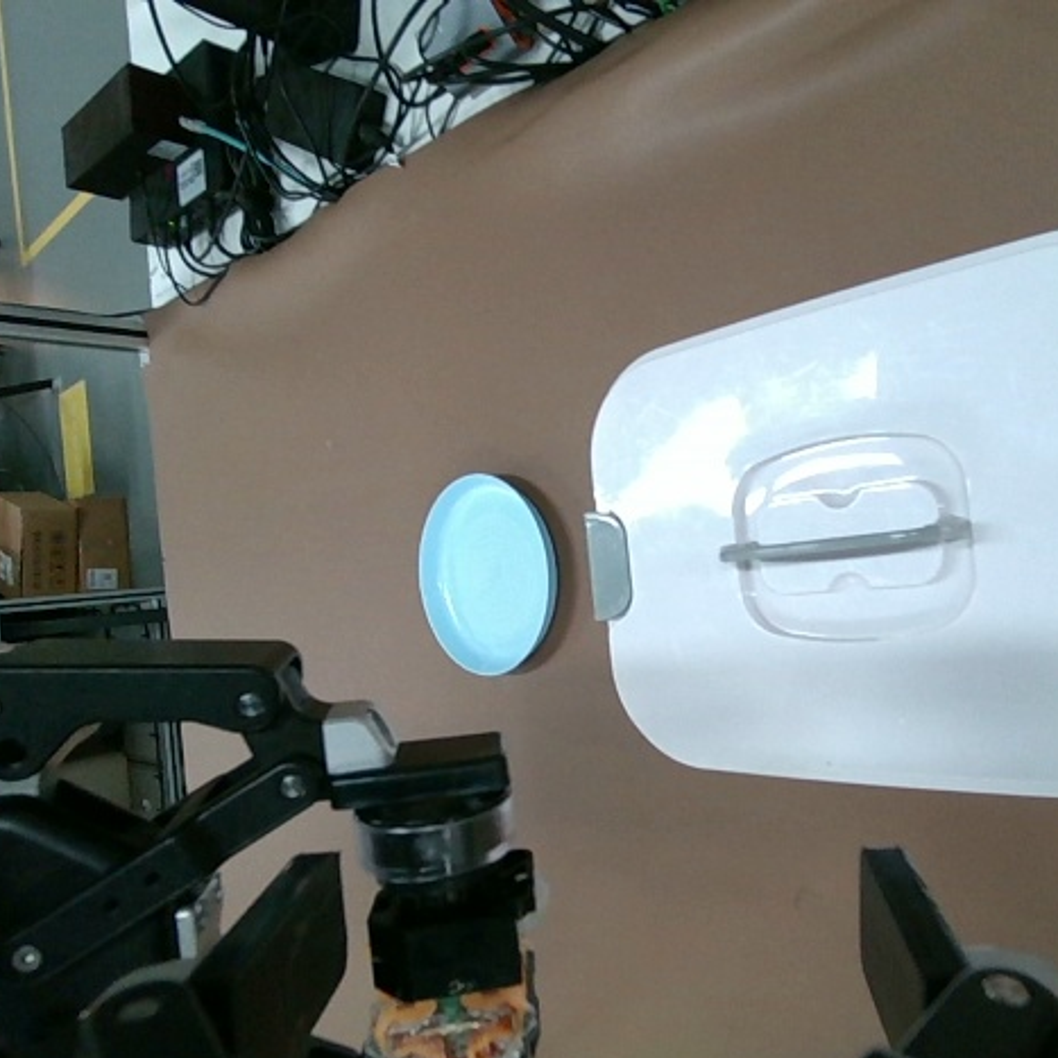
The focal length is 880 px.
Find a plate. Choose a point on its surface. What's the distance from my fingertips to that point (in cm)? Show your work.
Where the fingertips would meet: pixel (602, 866), depth ≈ 16.4 cm
Plate: pixel (485, 549), depth ≈ 81.4 cm
Ahead = object depth - fingertip depth = 81.4 - 16.4 = 65.0 cm
Right of the fingertips ≈ -15.0 cm
Down from the fingertips ≈ -5.8 cm
Distance = √(ahead² + right² + down²) = √(65.0² + (-15.0)² + (-5.8)²) = 67.0 cm
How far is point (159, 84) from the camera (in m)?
1.032
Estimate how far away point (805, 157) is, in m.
0.596
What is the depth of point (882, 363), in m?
0.408
